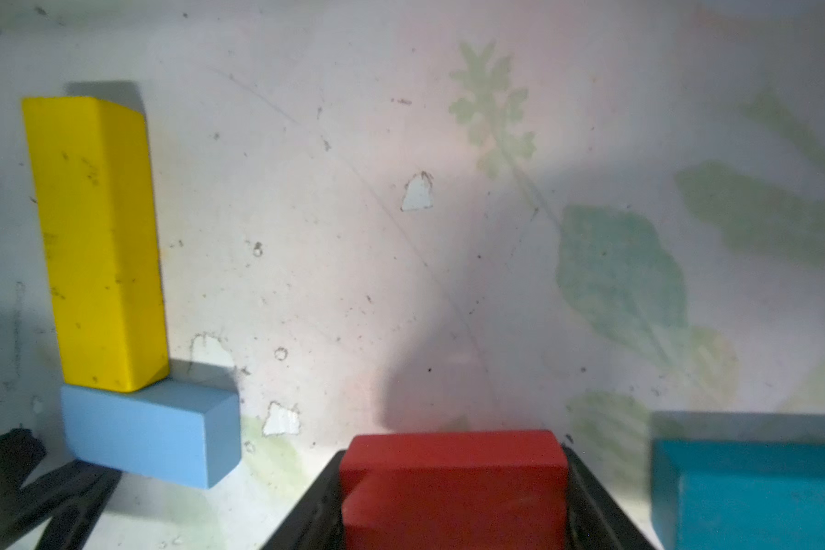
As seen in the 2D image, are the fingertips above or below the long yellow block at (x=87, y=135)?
Below
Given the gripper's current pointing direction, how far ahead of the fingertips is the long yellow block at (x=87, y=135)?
0.040 metres
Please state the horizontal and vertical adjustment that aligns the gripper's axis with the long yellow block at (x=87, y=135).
Left 0.110 metres, up 0.083 metres
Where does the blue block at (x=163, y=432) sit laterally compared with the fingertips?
Left 0.096 metres
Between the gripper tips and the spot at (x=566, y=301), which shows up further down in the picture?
The gripper tips
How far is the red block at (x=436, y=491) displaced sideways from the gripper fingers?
Left 0.002 metres
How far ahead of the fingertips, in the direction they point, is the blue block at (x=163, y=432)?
0.010 metres
